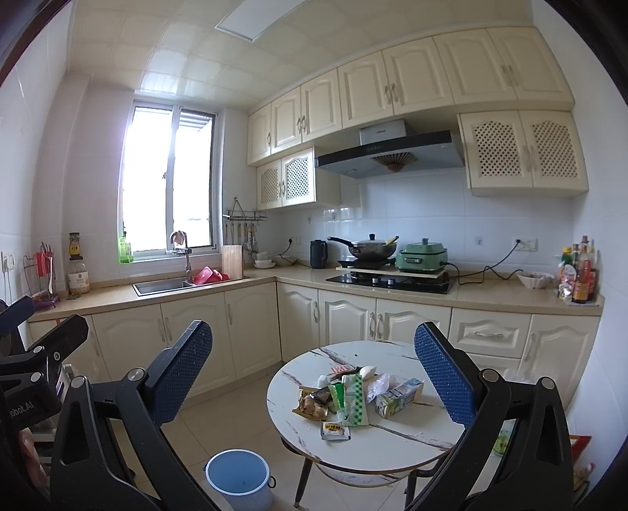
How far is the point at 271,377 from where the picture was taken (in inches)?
65.41

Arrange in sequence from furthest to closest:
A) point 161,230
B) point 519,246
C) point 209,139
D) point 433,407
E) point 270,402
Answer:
point 209,139 → point 161,230 → point 519,246 → point 270,402 → point 433,407

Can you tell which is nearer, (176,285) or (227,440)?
(227,440)

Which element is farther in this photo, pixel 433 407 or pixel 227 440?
pixel 227 440

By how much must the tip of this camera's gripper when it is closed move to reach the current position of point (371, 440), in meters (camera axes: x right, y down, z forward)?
(0.115, 0.328, 0.229)

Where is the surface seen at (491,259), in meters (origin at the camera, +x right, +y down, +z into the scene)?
(1.148, 0.041, 1.232)

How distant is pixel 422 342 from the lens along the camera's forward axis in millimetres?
99

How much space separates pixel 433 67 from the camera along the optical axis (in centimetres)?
93.4

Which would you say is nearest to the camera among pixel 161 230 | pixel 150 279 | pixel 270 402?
pixel 270 402

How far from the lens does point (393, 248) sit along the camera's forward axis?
1.426m

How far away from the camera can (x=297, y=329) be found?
5.384 ft

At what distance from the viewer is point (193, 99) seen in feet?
5.577

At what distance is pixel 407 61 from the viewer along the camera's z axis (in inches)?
40.34

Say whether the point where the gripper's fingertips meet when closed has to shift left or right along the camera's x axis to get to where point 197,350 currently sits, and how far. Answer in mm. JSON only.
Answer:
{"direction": "left", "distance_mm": 51}

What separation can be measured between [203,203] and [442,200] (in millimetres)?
1948

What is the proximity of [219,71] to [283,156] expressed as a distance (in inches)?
36.85

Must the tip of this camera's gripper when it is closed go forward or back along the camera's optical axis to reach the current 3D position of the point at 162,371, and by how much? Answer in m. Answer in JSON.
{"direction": "back", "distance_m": 0.061}

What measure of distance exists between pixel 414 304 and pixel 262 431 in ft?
3.531

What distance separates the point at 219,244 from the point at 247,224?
329 millimetres

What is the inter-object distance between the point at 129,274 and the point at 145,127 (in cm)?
124.1

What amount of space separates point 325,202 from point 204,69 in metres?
1.455

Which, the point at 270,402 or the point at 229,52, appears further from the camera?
the point at 229,52

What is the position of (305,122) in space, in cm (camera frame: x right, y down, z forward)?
(-4.1, -96.9, 162.1)

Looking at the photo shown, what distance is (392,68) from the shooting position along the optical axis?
3.608 feet

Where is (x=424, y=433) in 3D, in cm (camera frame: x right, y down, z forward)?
(22.7, 36.1, 34.4)

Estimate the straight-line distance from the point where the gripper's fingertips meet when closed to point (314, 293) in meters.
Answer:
1.387

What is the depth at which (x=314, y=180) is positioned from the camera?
1.782 meters
